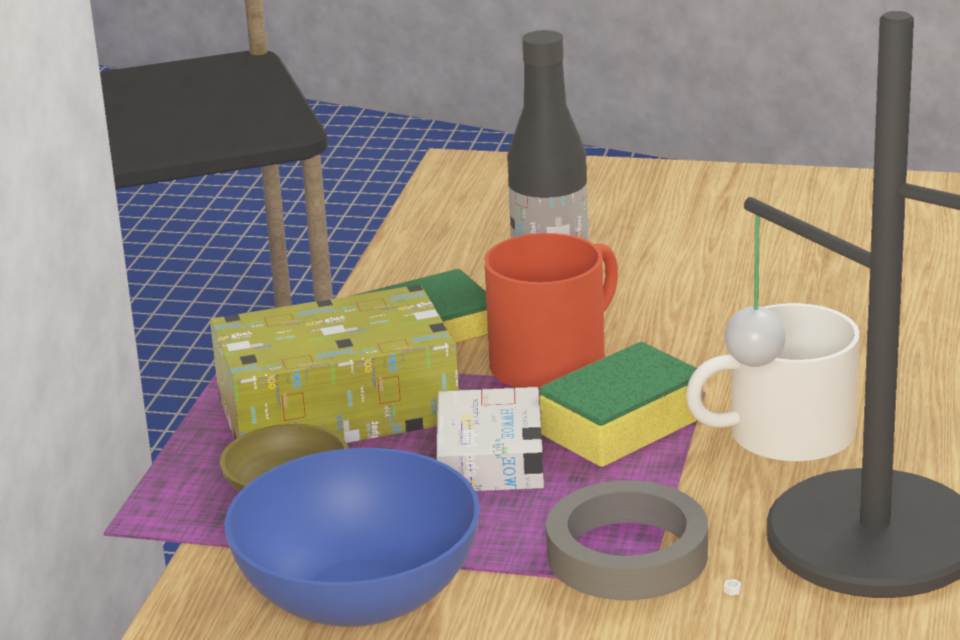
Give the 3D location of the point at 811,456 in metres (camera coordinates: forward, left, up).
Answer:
(1.496, -0.228, -0.094)

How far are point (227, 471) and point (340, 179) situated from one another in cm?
273.4

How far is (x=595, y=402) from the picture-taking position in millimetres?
1499

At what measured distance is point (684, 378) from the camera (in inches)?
59.98

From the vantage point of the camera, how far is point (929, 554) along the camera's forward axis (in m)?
1.363

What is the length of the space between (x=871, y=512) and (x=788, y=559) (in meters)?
0.063

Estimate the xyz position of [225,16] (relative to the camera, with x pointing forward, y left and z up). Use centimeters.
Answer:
(457.2, 53.4, 63.7)

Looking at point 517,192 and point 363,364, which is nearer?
point 363,364

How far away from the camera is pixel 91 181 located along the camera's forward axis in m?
2.075

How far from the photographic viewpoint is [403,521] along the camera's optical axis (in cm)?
141.2

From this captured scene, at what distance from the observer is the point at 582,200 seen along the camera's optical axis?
1645mm

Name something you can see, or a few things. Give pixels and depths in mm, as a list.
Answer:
- bowl [353,534]: 1415 mm
- ball [755,336]: 1411 mm

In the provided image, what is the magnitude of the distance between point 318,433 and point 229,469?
6.9 cm

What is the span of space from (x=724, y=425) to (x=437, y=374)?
0.204m

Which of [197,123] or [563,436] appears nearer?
[563,436]

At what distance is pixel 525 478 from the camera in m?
1.472

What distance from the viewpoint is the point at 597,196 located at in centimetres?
190.9

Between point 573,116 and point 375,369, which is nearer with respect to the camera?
point 375,369
